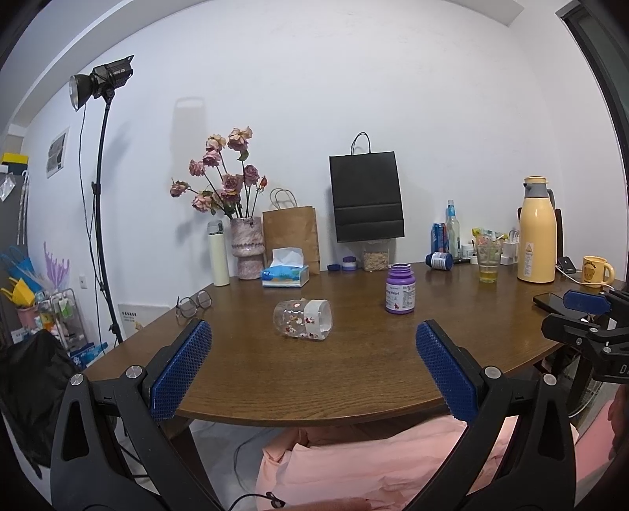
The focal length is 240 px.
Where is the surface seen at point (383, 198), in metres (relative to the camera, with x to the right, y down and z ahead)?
(0.252, -0.186, 0.839)

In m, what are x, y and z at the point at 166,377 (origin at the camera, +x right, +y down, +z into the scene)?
(-0.051, 0.044, 0.064)

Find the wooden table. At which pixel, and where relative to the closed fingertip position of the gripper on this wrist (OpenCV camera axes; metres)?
[354, 373], offset (0.055, 0.129, 0.159)

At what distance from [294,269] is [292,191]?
365 millimetres

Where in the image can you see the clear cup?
[303, 318]

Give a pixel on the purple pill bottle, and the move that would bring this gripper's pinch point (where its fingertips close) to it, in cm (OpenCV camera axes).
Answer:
(400, 288), offset (17.4, 4.2, 33.0)

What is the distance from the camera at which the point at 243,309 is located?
0.57 m

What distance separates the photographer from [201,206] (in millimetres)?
773

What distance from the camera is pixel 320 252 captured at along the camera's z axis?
1004 mm

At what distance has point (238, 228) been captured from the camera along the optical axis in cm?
87.4

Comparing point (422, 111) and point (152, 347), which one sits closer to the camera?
point (152, 347)

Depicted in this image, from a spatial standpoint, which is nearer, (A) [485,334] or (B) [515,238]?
(A) [485,334]

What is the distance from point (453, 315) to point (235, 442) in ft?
3.14

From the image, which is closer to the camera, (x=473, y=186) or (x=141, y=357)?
(x=141, y=357)

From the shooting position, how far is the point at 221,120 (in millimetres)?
937

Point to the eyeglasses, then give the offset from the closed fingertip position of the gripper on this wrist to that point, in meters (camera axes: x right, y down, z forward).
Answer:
[193, 304], offset (-0.306, 0.103, 0.424)

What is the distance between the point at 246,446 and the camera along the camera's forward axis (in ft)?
2.34

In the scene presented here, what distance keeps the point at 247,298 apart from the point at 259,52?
1.15 meters

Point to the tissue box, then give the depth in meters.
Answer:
[286,272], 0.754 meters

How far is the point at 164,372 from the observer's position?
0.07m

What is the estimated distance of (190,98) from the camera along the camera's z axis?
92.2cm

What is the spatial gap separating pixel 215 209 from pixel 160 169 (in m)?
0.47
